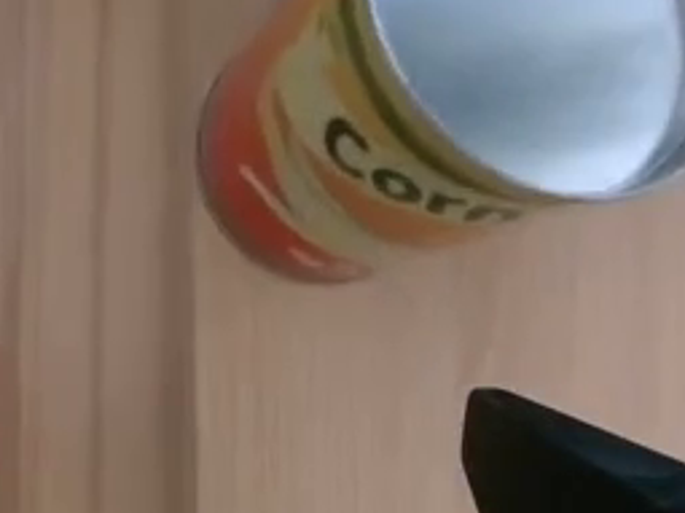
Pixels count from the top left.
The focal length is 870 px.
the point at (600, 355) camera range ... 10 in.
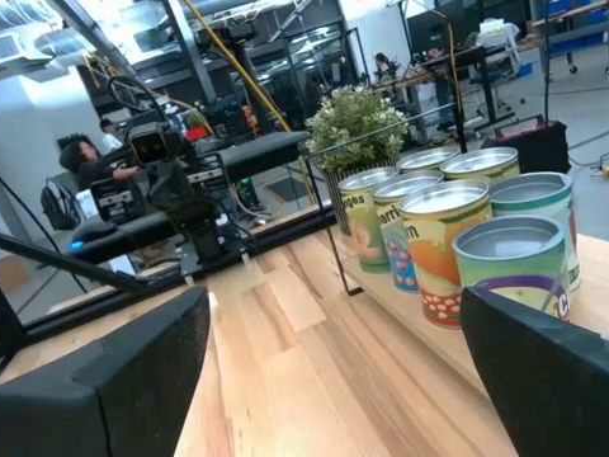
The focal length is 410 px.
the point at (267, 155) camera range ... 44 in.
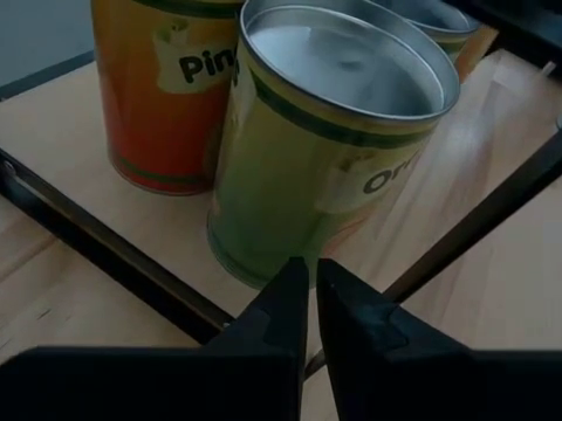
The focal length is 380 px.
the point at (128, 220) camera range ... 7 in.
